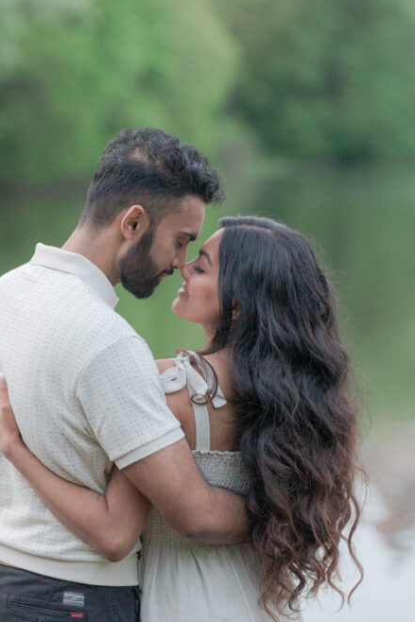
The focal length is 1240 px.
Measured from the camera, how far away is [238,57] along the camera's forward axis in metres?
53.0

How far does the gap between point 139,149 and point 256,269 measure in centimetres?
35

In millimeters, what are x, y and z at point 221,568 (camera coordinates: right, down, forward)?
(30, 542, 2590)

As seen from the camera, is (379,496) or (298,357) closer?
(298,357)

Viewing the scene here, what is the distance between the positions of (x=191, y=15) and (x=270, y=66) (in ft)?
41.6

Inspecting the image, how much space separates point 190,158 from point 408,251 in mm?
19537

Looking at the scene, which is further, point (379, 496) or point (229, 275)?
point (379, 496)

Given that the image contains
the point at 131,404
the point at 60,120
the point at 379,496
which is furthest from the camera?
the point at 60,120

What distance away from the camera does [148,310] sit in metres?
13.9

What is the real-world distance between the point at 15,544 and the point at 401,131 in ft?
183

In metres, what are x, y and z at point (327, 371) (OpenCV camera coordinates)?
(0.26, 0.13, 2.65)

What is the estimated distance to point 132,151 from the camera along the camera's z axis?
2.55 m

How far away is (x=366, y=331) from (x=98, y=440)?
11.1m

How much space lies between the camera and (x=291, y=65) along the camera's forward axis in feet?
182

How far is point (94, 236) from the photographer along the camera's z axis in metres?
2.58

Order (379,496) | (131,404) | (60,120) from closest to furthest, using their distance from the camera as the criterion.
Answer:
(131,404)
(379,496)
(60,120)

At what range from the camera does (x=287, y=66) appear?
182 feet

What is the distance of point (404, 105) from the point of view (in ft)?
183

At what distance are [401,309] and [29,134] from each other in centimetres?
2215

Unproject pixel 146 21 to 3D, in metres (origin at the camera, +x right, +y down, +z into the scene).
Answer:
(-1.94, -9.11, 39.15)

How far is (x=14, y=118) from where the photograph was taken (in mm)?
34605

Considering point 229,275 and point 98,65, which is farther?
point 98,65

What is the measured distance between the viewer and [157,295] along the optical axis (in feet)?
50.8
